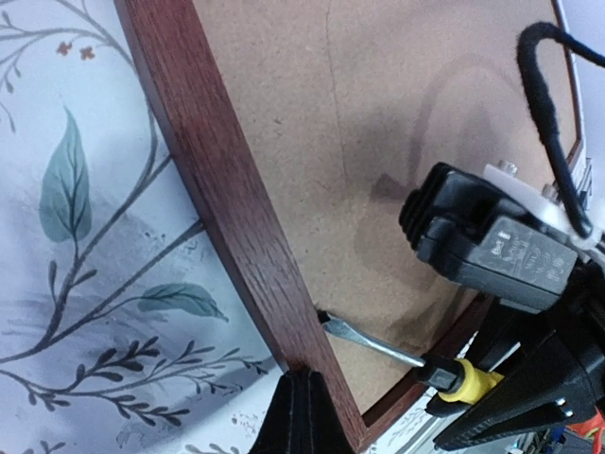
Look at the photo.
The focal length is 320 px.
[INFO] the spot at pixel (x=453, y=107) distance from viewpoint: 5.2 inches
[INFO] depth at the spot at pixel (x=361, y=313): 4.5 inches
[INFO] the spot at pixel (x=158, y=263) depth (from camera): 3.1 inches
[INFO] distance from camera to the spot at pixel (x=423, y=19): 4.5 inches
[INFO] depth at the spot at pixel (x=186, y=17): 2.6 inches
[INFO] closer to viewer the spot at pixel (x=468, y=122) vs the spot at pixel (x=52, y=257): the spot at pixel (x=52, y=257)
